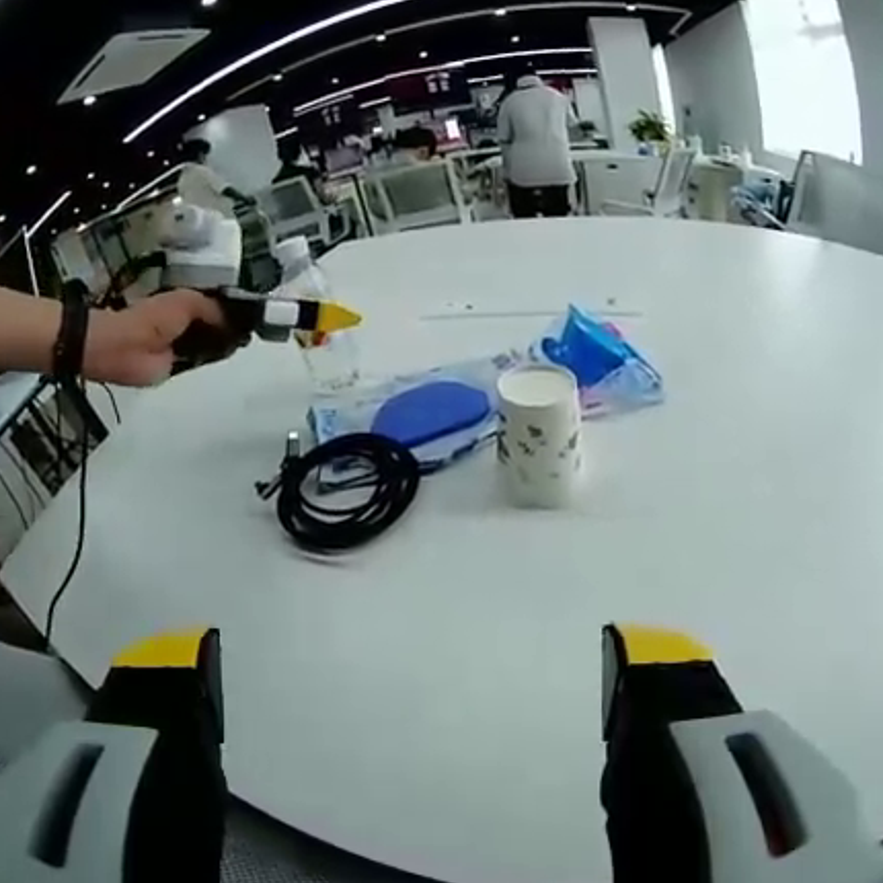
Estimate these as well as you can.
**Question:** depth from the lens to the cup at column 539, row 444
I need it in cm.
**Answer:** 26.6 cm.

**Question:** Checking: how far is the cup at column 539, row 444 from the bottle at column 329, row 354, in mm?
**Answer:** 257 mm.

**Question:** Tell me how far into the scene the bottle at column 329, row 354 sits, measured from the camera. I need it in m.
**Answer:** 0.439 m.

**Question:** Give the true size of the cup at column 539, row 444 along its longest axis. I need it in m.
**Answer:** 0.096 m.

